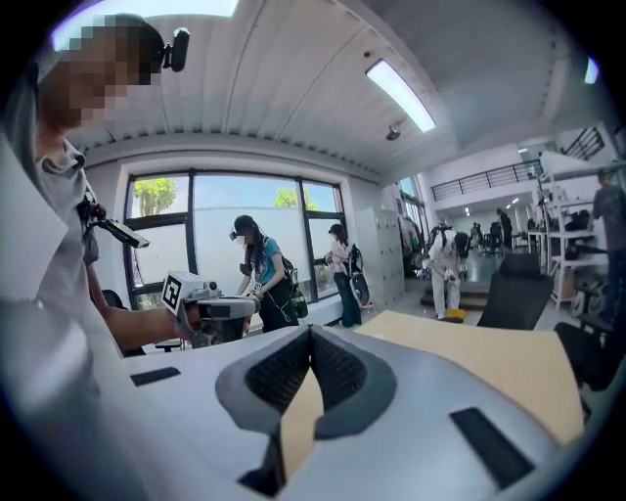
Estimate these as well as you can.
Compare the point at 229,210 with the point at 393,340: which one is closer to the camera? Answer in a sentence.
In the depth comparison of the point at 229,210 and the point at 393,340, the closer one is the point at 393,340.
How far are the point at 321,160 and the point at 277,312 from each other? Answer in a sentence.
The 3D distance between the point at 321,160 and the point at 277,312 comes to 2.48 m.
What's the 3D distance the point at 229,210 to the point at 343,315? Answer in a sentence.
The point at 229,210 and the point at 343,315 are 2.41 m apart.
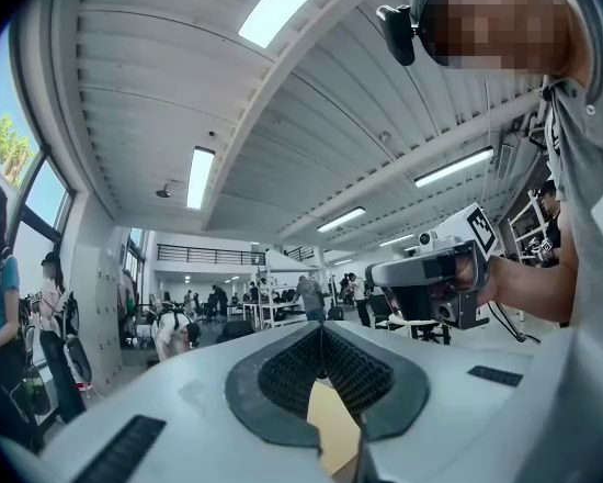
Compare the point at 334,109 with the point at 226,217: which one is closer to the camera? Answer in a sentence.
In the depth comparison of the point at 334,109 and the point at 226,217, the closer one is the point at 334,109.
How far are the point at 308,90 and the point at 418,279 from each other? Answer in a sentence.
The 3D distance between the point at 308,90 and the point at 418,279 comes to 1.86 m.
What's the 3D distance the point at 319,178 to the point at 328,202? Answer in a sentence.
The point at 319,178 and the point at 328,202 are 0.79 m apart.
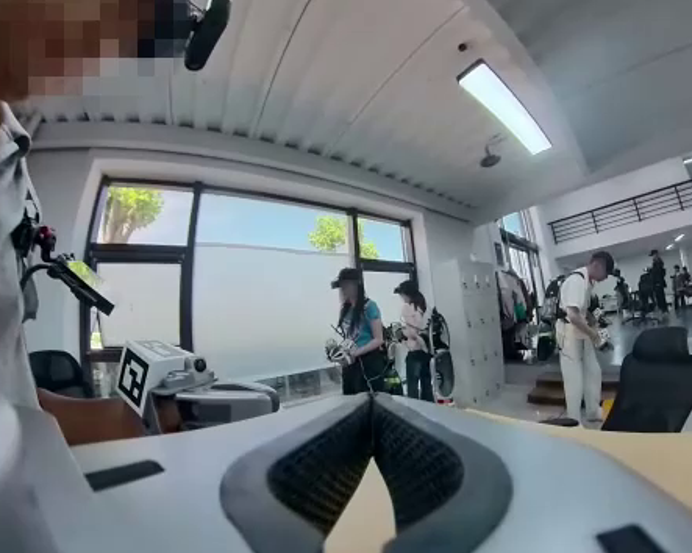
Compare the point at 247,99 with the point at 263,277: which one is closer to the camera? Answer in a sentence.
In the depth comparison of the point at 247,99 and the point at 263,277, the closer one is the point at 247,99.
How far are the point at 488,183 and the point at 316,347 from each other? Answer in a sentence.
The 3D distance between the point at 488,183 and the point at 316,347 comes to 3.18 m.
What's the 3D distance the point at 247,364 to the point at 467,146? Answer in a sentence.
The point at 247,364 and the point at 467,146 are 3.21 m apart.
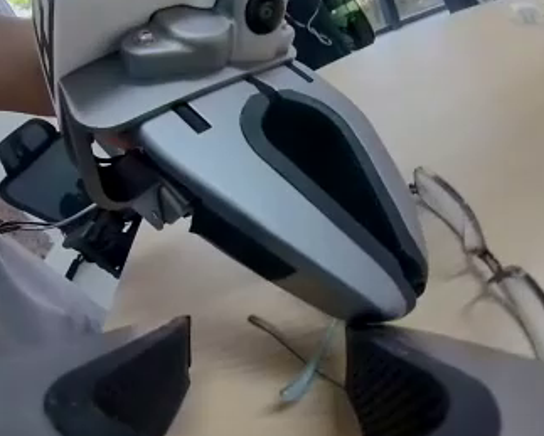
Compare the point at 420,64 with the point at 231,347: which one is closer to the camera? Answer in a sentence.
In the depth comparison of the point at 420,64 and the point at 231,347, the closer one is the point at 231,347.
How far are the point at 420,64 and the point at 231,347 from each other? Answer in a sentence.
The 3D distance between the point at 420,64 and the point at 231,347 comes to 0.38 m.
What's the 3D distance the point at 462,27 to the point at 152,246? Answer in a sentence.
The point at 462,27 and the point at 152,246 are 0.57 m apart.
